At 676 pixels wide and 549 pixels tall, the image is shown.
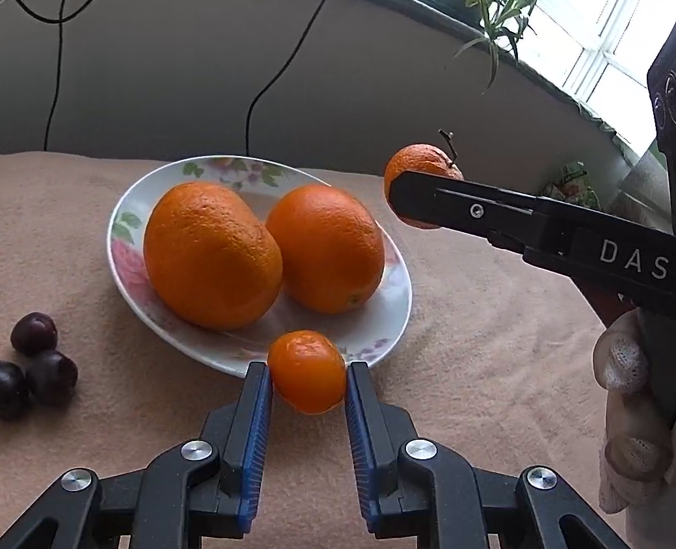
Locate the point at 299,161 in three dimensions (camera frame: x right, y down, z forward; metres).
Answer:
(-0.050, -0.150, 0.516)

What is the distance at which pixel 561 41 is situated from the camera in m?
1.40

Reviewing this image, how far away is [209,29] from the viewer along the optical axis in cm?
34.4

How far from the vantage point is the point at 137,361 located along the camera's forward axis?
0.17m

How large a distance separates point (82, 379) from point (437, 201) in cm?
17.0

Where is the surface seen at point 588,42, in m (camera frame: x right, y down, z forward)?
(1.260, -1.127, 1.442)

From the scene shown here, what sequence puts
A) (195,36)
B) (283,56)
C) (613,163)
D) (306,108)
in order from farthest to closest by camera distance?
(613,163)
(306,108)
(283,56)
(195,36)

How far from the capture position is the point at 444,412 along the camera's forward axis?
0.735 feet

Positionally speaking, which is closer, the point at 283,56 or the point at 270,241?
the point at 270,241

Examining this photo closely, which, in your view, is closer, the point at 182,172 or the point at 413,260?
the point at 182,172

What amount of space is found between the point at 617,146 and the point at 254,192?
1.01m

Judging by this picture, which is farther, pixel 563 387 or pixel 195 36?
pixel 195 36

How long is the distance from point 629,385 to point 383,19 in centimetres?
46.0

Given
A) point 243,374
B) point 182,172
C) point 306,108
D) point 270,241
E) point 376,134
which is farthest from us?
point 376,134

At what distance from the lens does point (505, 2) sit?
1.171 feet

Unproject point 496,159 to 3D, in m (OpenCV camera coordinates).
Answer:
(0.297, -0.212, 0.685)

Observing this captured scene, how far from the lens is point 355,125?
1.678 ft

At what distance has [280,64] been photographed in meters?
0.41

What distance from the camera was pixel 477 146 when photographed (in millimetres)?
638

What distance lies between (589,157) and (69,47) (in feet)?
3.39

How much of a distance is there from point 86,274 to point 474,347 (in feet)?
0.85

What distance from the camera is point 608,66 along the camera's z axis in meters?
1.55

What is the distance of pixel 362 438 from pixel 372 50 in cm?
47.3
